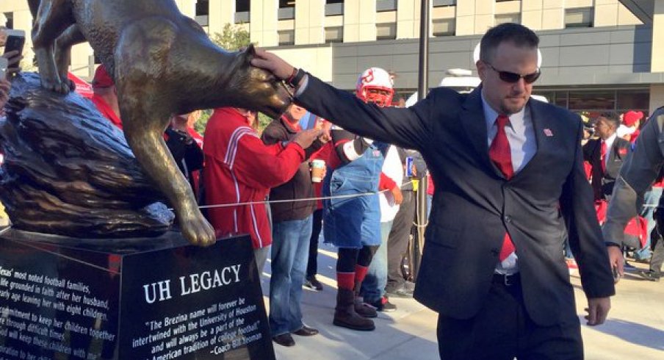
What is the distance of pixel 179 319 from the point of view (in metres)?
2.90

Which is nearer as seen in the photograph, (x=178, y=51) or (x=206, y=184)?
(x=178, y=51)

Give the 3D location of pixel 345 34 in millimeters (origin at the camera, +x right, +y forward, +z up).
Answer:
(561, 30422, 5990)

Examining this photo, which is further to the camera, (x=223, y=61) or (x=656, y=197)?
(x=656, y=197)

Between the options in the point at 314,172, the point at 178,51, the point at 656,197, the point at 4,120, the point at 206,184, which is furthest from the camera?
the point at 656,197

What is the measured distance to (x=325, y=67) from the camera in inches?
1174

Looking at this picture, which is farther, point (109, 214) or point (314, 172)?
point (314, 172)

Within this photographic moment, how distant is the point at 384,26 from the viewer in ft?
98.6

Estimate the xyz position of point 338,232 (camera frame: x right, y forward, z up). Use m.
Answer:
(0.05, 5.75, -0.41)

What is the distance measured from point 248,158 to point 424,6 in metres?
4.00

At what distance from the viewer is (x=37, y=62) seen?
314cm

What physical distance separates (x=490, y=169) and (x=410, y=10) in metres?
27.3

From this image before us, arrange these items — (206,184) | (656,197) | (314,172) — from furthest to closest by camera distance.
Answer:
1. (656,197)
2. (314,172)
3. (206,184)

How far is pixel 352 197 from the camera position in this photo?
5727 millimetres

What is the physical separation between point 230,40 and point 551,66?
37.2 ft

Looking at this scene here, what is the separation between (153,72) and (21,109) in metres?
0.78

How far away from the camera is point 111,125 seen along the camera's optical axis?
3.22 m

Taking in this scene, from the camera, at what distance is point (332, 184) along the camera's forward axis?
5.85 meters

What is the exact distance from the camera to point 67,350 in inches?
110

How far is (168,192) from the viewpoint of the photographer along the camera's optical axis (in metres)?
2.78

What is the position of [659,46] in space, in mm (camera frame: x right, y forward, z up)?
(10230, 23031, 4168)

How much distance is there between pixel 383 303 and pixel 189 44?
13.9 feet

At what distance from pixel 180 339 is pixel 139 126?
2.81 ft
